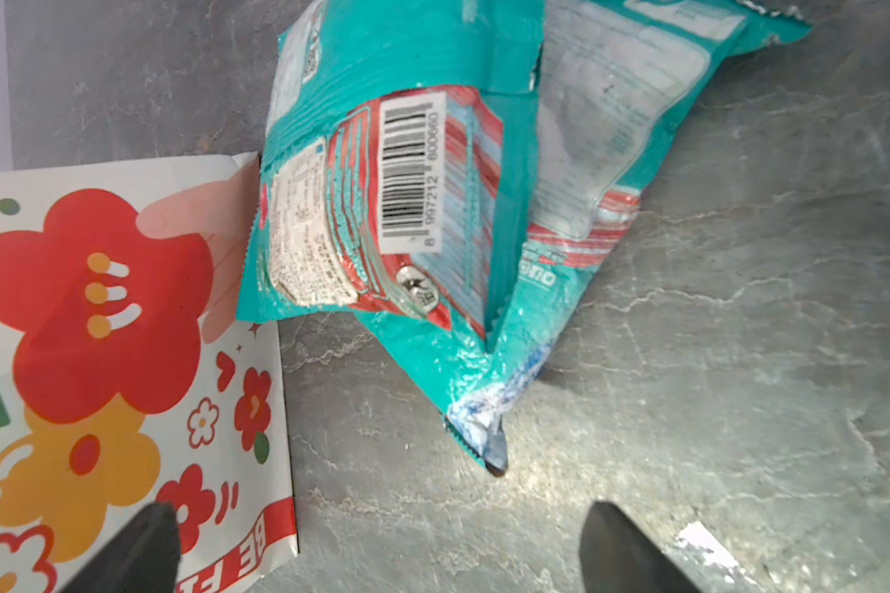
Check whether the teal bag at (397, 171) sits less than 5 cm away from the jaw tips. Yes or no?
No.
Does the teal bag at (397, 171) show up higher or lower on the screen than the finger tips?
Higher.
